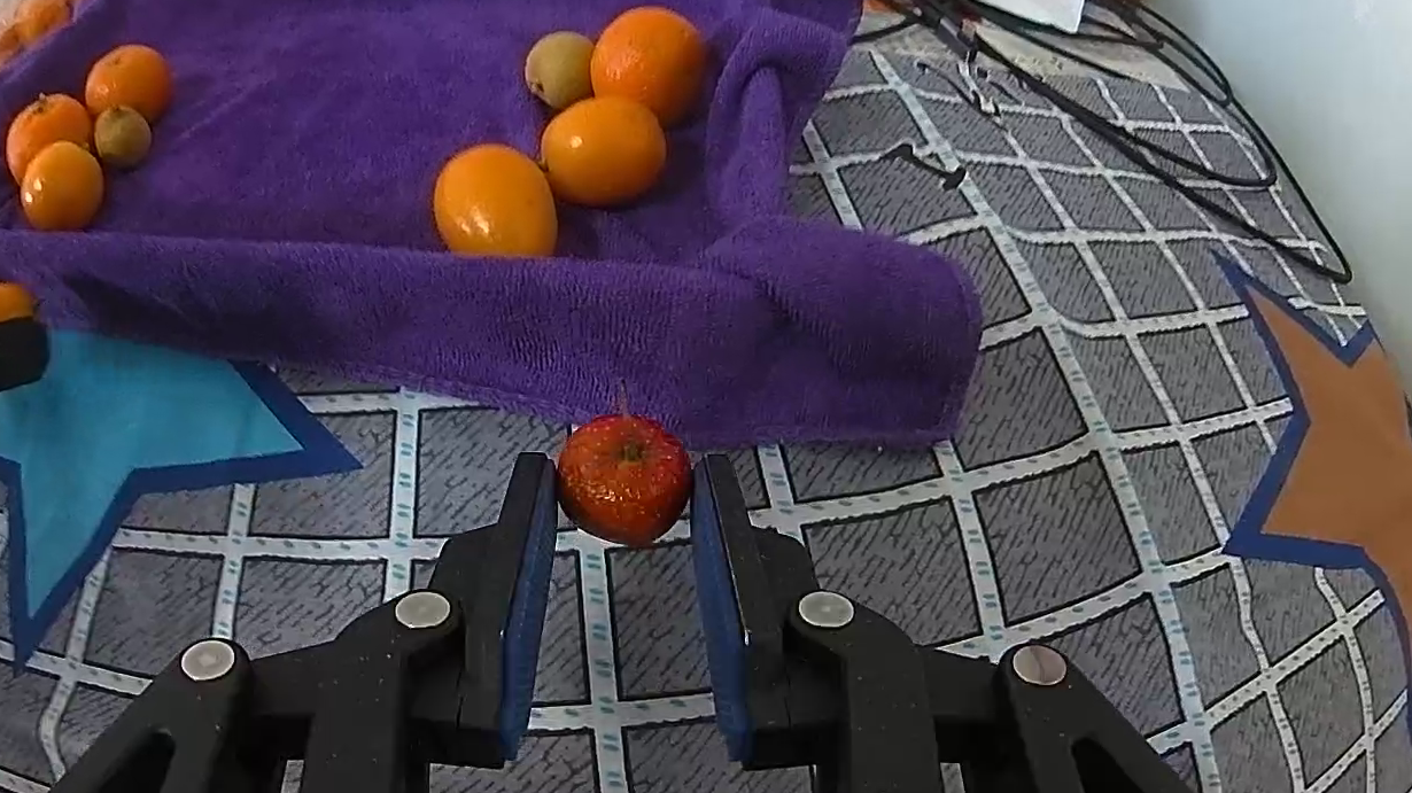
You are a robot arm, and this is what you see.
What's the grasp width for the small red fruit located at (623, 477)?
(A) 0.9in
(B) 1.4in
A
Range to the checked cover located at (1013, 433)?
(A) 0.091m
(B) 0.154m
B
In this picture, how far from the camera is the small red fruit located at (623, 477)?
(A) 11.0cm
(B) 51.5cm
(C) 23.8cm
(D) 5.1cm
A
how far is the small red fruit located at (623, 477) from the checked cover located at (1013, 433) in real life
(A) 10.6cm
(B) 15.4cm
A
